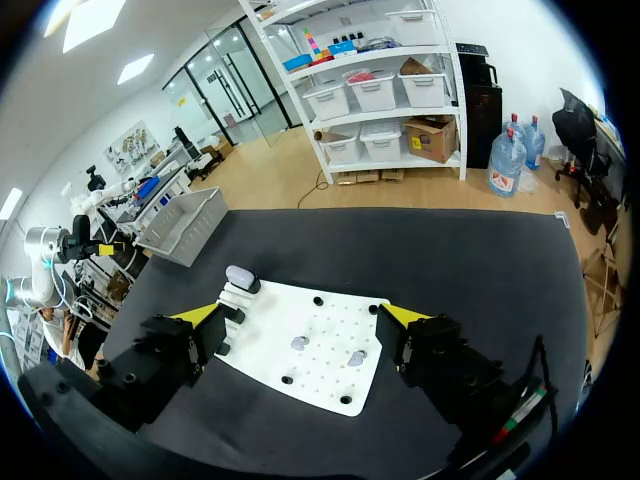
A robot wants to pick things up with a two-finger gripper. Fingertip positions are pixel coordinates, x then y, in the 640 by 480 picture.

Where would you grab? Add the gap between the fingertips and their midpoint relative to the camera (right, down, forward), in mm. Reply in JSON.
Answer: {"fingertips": [[349, 344], [370, 368]], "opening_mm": 42, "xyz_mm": [62, 147, 217]}

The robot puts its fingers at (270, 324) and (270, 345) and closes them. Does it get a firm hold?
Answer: No

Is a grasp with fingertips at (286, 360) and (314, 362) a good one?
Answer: No

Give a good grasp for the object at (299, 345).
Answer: [[286, 351], [321, 340]]

